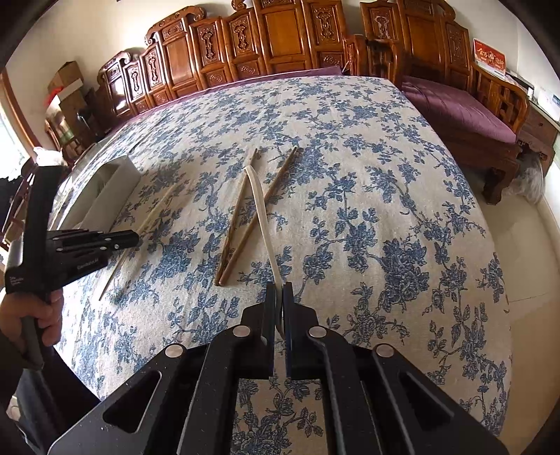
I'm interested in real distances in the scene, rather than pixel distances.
[INFO] point-to-point distance pixel x=231, y=119–pixel x=315, y=348: 450 mm
[INFO] point-to-point distance pixel x=295, y=337–pixel x=428, y=112: 820 mm
[INFO] point-to-point distance pixel x=268, y=322–pixel x=217, y=253: 137 mm
